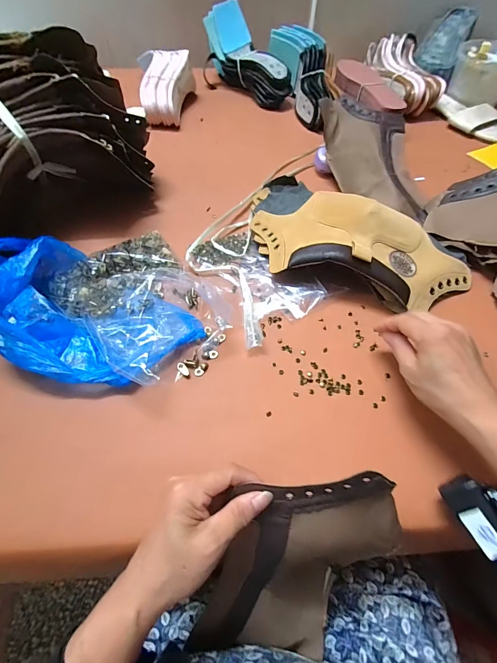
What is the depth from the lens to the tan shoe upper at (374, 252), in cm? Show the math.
Opposite edges: (252, 215), (471, 282)
Real span parallel to the image plane ≈ 30.1 cm
Span in pixels = √((471 − 252)² + (282 − 215)²) = 229 px
Focal length ≈ 320 px
Depth = focal length × real span ÷ span in pixels = 320 × 30.1 ÷ 229 = 42.1 cm
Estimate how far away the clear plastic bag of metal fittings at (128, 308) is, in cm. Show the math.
Opposite edges: (120, 243), (215, 351)
Real span parallel to the image plane ≈ 17.8 cm
Span in pixels = √((215 − 120)² + (351 − 243)²) = 144 px
Depth = focal length × real span ÷ span in pixels = 320 × 17.8 ÷ 144 = 39.6 cm
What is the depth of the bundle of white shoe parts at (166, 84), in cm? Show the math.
Opposite edges: (166, 50), (166, 127)
Real span parallel to the image plane ≈ 15.3 cm
Span in pixels = 127 − 50 = 77 px
Depth = focal length × real span ÷ span in pixels = 320 × 15.3 ÷ 77 = 63.6 cm
